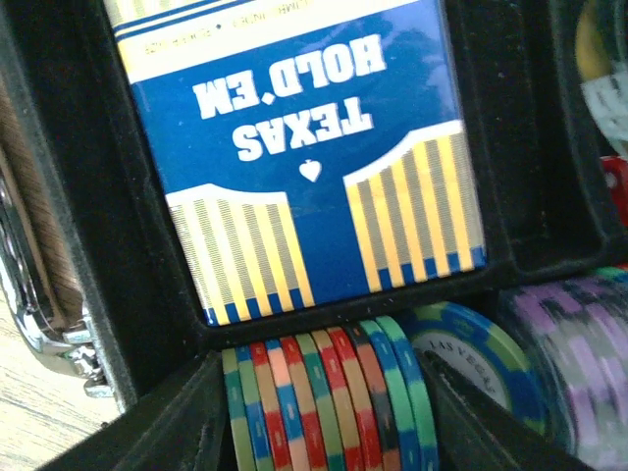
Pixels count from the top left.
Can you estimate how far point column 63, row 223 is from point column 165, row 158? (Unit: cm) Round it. 2
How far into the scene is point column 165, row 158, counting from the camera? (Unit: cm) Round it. 8
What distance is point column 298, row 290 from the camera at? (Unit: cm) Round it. 9
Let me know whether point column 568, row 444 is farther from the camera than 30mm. Yes.
